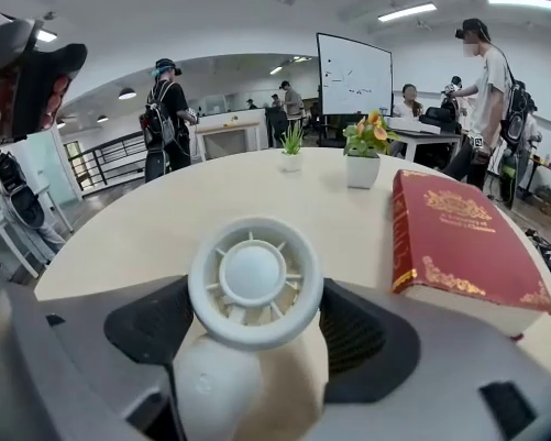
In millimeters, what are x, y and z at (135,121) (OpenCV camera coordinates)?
(-4057, -2783, 3326)

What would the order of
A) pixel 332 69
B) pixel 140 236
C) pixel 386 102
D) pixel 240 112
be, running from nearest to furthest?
pixel 140 236 < pixel 332 69 < pixel 386 102 < pixel 240 112

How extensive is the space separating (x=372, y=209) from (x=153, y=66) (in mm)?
3846

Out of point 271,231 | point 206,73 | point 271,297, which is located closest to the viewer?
point 271,297

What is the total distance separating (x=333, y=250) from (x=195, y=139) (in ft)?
11.558

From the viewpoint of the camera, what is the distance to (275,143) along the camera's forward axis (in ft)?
11.874

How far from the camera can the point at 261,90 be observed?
403.7cm

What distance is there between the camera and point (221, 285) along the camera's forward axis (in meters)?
0.072

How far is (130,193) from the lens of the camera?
0.415 m

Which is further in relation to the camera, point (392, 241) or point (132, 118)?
point (132, 118)

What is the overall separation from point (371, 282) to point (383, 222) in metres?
0.116

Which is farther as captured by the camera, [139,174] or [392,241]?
[139,174]

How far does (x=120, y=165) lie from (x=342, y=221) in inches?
181.95

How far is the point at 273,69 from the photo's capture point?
3786 mm

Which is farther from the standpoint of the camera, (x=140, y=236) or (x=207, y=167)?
(x=207, y=167)

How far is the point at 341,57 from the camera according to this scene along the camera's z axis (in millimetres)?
1253

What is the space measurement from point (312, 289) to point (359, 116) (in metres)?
2.369

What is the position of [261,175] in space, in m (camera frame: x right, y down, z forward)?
(-0.038, -0.123, 0.441)

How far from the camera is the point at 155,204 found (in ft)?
1.113

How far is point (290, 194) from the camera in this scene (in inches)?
13.26

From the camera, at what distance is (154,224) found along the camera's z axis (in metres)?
0.268

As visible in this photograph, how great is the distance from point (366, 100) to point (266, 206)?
2.281m

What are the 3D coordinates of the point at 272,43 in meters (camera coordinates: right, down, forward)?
(0.017, -3.528, 2.242)
